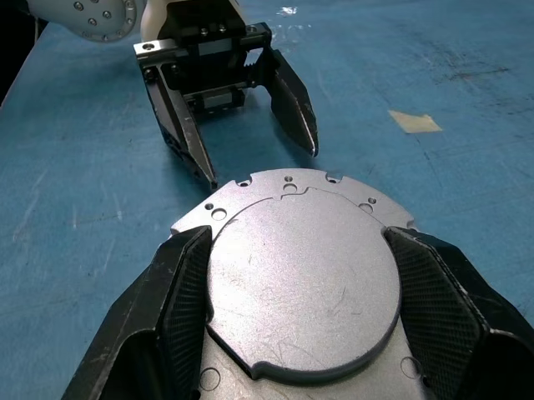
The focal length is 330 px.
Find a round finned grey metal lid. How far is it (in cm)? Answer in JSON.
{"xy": [304, 287], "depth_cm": 8.7}
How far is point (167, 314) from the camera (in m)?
0.064
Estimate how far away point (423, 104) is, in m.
0.220
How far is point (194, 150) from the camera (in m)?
0.157
